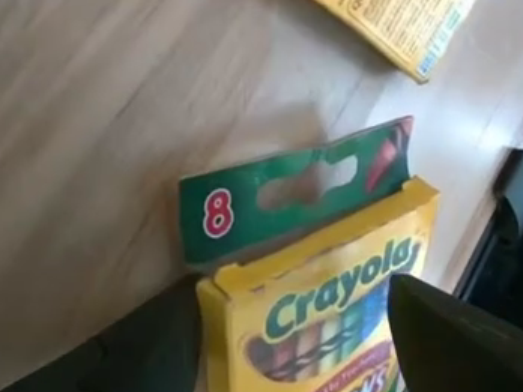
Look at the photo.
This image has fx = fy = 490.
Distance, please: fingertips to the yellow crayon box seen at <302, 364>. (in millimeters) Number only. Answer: 16
